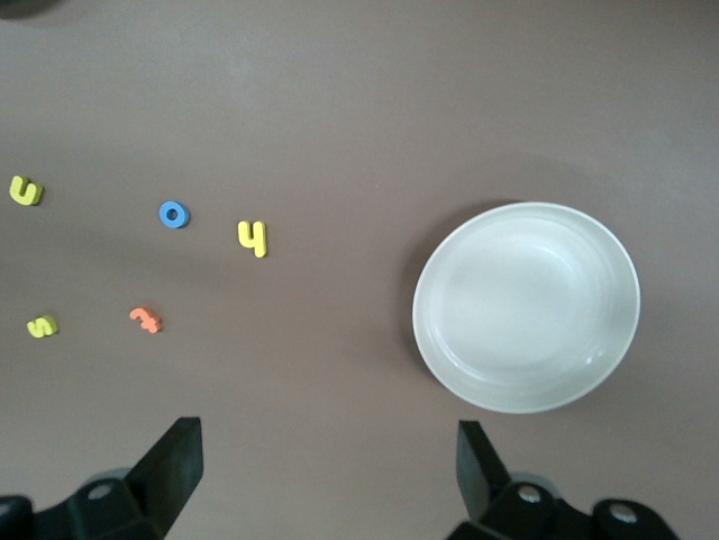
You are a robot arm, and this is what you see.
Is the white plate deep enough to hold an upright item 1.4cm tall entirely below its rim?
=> Yes
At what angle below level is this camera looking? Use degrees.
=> 75
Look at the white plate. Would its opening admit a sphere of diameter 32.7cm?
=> No
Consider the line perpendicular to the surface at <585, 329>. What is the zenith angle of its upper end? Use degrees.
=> 17
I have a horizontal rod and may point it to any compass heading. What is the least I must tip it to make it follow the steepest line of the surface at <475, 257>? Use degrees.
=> 7
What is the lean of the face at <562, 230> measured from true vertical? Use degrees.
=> 65
